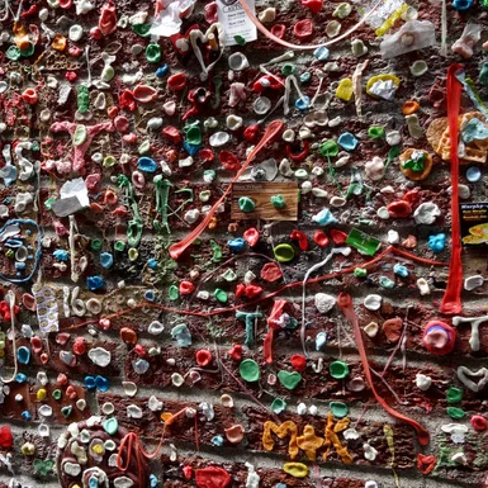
Longest side of the red ribbon seen at [455, 207] — how long? (Unit: millimetres) Just the number. -> 246
What does the pink gum ribbon strand seen at [368, 370] measure lengthwise? (Unit: millimetres) Just the number. -> 178
